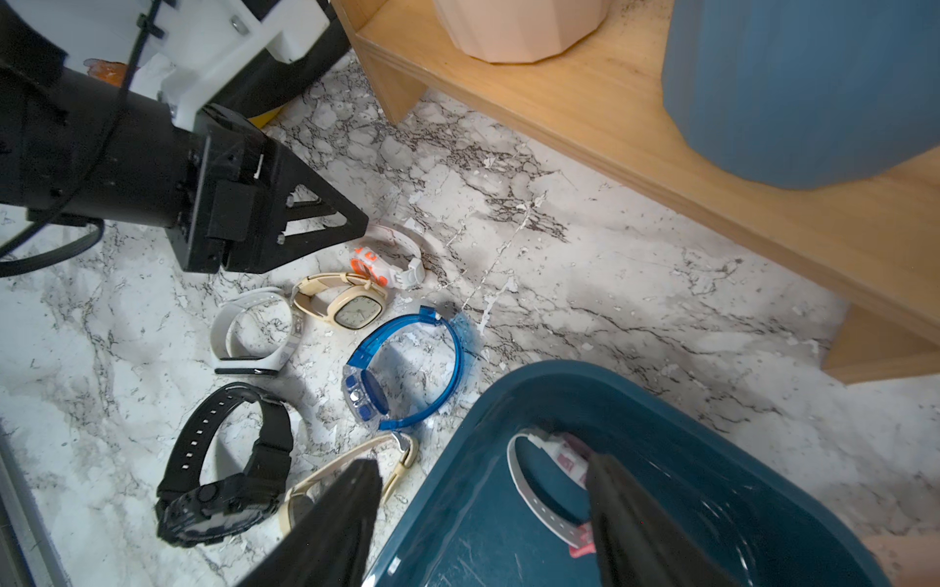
Q: If you widened the canvas to add room next to the blue watch @ (364,394) on the side away from the black watch @ (200,512), which edge would you extend, left or right?
A: Right
Q: To carry something from the black watch @ (200,512) over to the blue watch @ (364,394), which direction in the camera image does the arm travel, left or right?
A: Right
